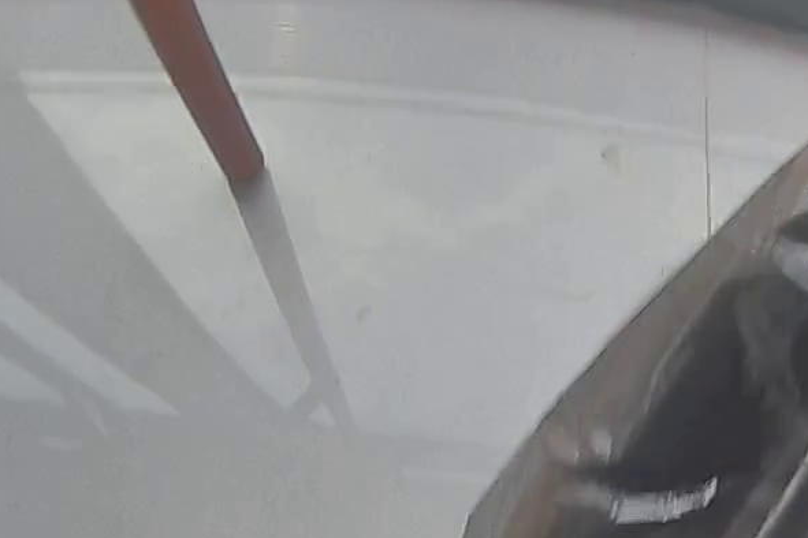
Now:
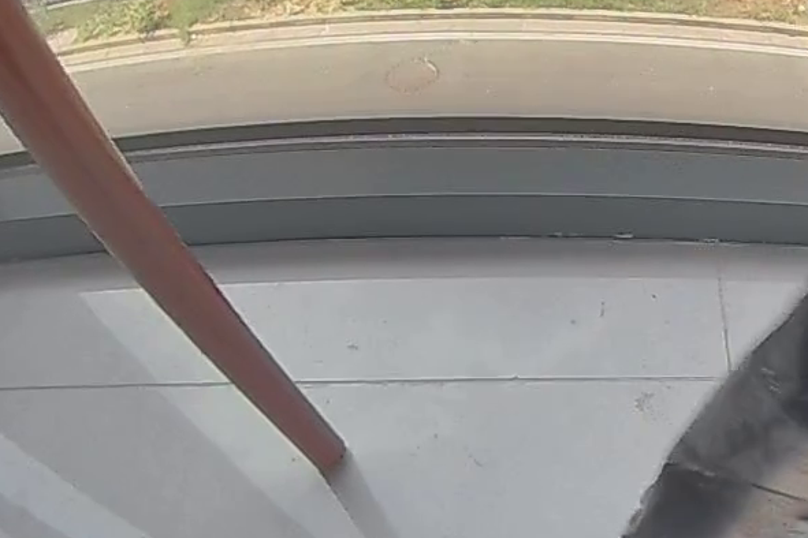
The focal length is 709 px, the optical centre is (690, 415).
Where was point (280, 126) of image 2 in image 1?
out of view
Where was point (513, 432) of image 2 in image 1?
[458, 176]
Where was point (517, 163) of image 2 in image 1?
out of view
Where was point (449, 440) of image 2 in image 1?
[383, 177]
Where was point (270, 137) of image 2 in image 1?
out of view
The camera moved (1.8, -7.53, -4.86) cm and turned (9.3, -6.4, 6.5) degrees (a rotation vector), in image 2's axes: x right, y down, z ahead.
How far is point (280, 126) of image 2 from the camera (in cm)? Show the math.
In image 1: out of view, so can't triangulate
Depth by eye ≈ 51.1 cm
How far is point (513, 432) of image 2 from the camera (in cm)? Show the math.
In image 1: (458, 176)
Lens distortion: too large to triangulate
Depth by eye ≈ 49.1 cm
